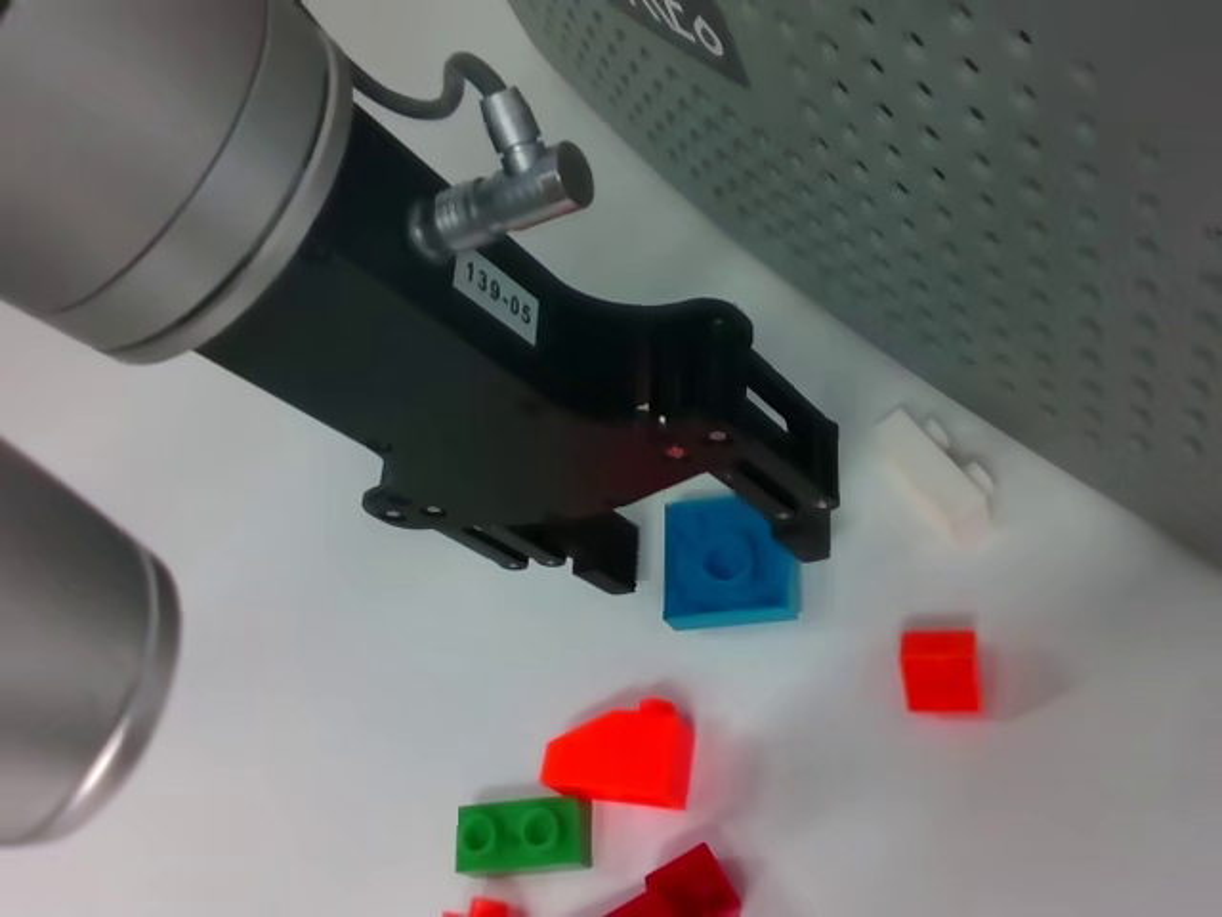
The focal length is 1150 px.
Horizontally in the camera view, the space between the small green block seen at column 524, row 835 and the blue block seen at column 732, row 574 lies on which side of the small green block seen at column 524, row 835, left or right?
right
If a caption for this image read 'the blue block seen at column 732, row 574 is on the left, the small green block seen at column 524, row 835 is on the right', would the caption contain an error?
yes
